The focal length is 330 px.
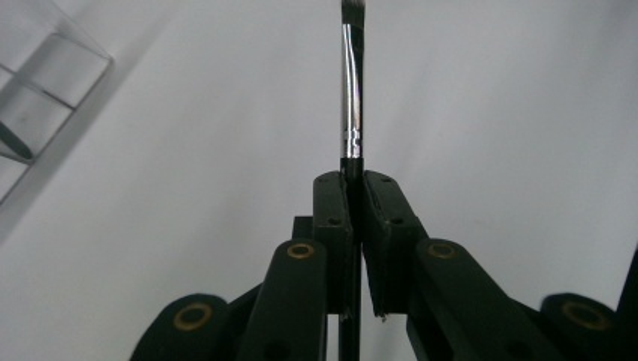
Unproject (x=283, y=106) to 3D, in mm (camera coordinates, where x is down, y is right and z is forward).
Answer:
(-45, -22, 200)

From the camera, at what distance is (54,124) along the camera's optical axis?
201mm

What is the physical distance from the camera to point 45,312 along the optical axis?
0.175 m

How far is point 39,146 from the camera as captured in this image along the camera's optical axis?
19.9 cm

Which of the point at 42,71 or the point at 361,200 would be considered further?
the point at 42,71

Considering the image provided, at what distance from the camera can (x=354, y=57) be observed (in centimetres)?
9.9

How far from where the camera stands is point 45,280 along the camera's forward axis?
180mm

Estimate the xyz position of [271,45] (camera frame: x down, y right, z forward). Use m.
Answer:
(-0.088, -0.031, 0.213)

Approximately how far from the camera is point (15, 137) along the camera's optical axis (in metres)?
0.185

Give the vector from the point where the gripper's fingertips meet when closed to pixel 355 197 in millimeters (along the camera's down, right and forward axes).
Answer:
(-2, 2, -11)

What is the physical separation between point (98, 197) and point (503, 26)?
0.268 m

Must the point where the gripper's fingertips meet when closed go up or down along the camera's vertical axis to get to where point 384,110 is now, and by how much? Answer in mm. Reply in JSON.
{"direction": "up", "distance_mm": 49}

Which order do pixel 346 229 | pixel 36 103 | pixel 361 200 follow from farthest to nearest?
pixel 36 103 → pixel 361 200 → pixel 346 229

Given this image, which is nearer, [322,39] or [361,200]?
[361,200]

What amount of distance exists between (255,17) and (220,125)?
0.267 feet

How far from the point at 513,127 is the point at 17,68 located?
31.6 centimetres

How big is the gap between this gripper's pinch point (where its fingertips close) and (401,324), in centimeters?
8.5

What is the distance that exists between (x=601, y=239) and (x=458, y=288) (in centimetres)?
15.5

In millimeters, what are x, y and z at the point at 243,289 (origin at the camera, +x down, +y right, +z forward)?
(57, -40, 171)

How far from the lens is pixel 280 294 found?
6.0 cm

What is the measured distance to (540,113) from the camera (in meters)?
0.185

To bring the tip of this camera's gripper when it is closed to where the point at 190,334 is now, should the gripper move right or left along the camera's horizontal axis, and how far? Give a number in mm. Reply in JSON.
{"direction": "left", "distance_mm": 31}

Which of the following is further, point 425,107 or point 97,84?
point 97,84

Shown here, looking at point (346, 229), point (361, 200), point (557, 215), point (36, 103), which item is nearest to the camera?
point (346, 229)

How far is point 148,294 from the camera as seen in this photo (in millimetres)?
174

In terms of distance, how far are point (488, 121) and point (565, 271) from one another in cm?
8.7

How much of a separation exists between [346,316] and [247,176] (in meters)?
0.119
